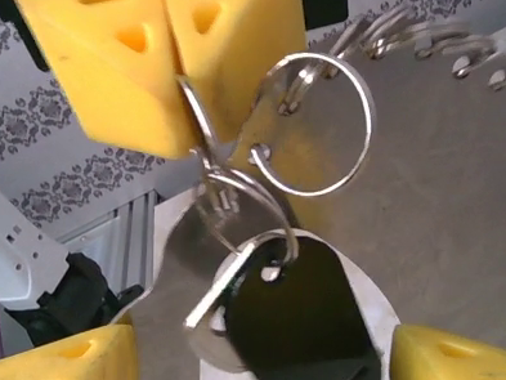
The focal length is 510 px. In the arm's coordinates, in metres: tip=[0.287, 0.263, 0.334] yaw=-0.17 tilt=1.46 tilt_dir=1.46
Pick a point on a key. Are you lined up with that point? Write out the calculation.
Key: pixel (294, 347)
Spot straight below the gripper: (281, 372)
Offset right in the picture ≈ 0.003 m
Offset up in the picture ≈ 0.004 m
Picture right, in the arm's axes = (cos(yaw), sin(yaw)) = (cos(-0.17), sin(-0.17)) = (0.986, -0.169)
Picture up, in the arm's axes = (-sin(yaw), cos(yaw)) = (0.169, 0.986)
Move = offset right · picture right + offset up · picture up = 0.003 · (0.986, -0.169) + 0.004 · (0.169, 0.986) = (0.004, 0.003) m
Goal = tip + move = (0.287, 0.263) + (0.004, 0.003) = (0.291, 0.266) m
Distance to move = √(0.004² + 0.003²) = 0.005 m
Lined up (within 0.02 m)? 0.005 < 0.02, so yes
